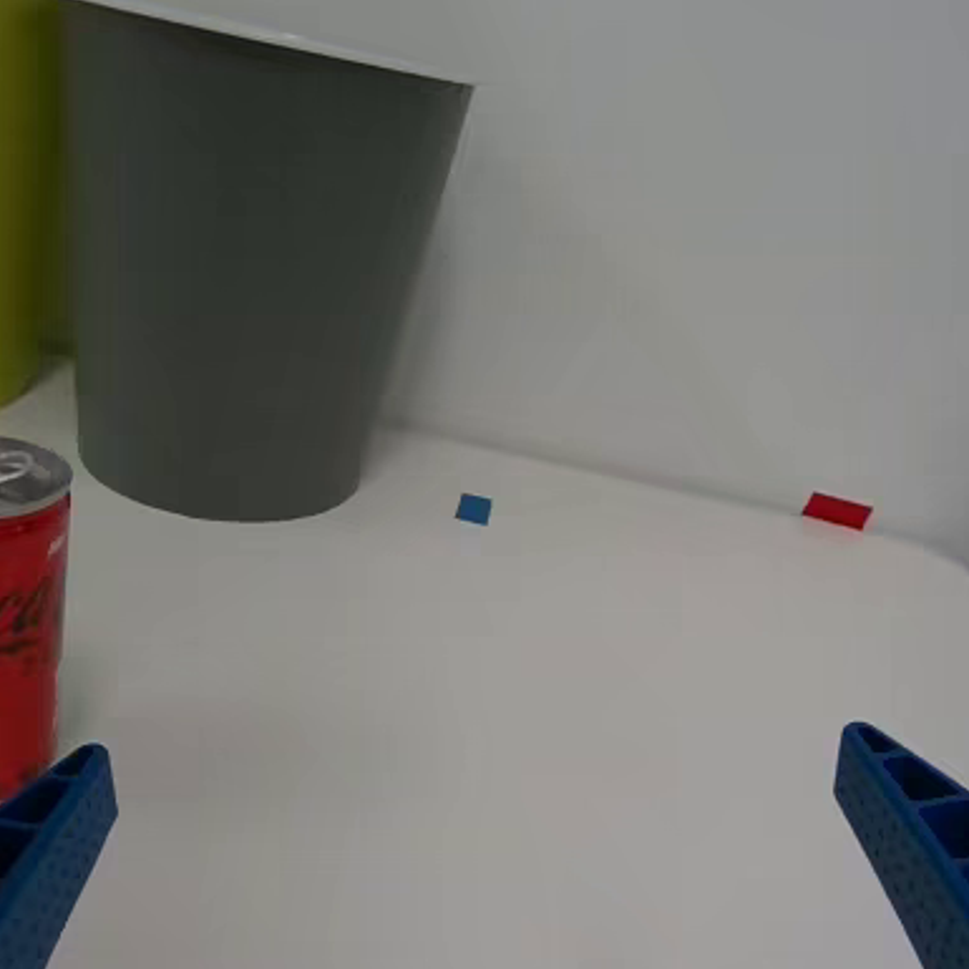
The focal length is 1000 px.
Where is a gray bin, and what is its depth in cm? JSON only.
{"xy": [242, 270], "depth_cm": 44.2}
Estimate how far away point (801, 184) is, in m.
0.601
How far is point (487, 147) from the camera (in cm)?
60.7
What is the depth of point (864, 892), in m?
0.346
